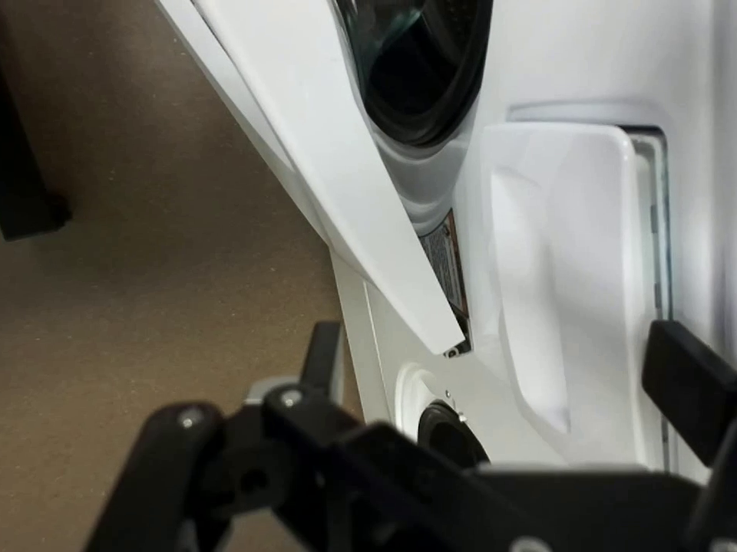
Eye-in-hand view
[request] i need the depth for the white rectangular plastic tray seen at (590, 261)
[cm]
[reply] Approximately 19 centimeters.
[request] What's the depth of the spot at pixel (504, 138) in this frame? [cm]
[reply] Approximately 22 centimeters.
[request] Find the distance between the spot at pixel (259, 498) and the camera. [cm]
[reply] Approximately 12 centimeters.
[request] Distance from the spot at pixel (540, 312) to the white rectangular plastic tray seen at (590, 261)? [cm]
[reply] Approximately 5 centimeters.
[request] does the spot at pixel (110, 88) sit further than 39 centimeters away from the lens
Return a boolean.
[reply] True
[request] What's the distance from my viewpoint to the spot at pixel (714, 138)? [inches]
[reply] Approximately 5 inches.
